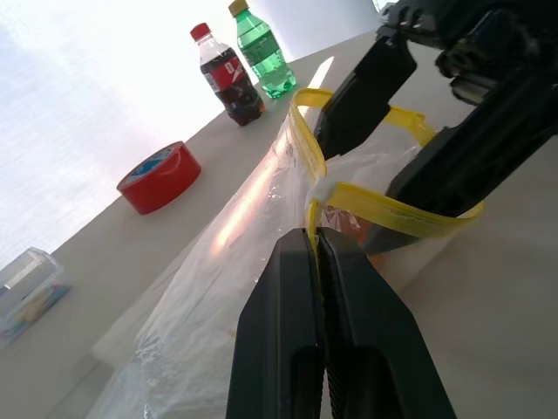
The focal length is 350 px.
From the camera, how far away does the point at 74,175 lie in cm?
76.8

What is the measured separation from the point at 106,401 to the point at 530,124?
0.853 ft

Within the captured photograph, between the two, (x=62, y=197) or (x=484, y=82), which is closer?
(x=484, y=82)

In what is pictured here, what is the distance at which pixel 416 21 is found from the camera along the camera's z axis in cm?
13.3

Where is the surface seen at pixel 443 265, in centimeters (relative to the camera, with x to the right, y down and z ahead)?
(7.7, 2.5, 16.0)

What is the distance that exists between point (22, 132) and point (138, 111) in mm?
243

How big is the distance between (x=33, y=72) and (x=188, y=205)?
534mm

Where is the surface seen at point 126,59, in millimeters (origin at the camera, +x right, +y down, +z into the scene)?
(-353, -356, 797)

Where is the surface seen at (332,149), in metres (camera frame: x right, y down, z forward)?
(0.029, -0.034, 0.189)

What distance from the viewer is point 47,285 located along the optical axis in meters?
0.399

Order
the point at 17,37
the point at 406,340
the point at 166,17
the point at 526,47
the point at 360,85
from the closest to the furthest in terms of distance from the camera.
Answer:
1. the point at 406,340
2. the point at 526,47
3. the point at 360,85
4. the point at 17,37
5. the point at 166,17

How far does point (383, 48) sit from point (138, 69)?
79.7 centimetres

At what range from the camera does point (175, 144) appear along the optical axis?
1.722ft

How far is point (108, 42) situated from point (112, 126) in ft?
0.606

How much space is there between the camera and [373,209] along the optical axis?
0.365 feet

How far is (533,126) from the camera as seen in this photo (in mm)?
106

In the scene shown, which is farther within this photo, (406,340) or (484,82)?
(484,82)

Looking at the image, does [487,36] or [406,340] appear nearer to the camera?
[406,340]

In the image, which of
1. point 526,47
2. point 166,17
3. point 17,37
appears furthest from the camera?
point 166,17

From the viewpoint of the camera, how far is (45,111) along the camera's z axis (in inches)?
27.97

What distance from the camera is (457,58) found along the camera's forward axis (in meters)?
0.130

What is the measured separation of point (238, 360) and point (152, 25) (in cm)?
94.2

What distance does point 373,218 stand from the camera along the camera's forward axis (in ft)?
0.370
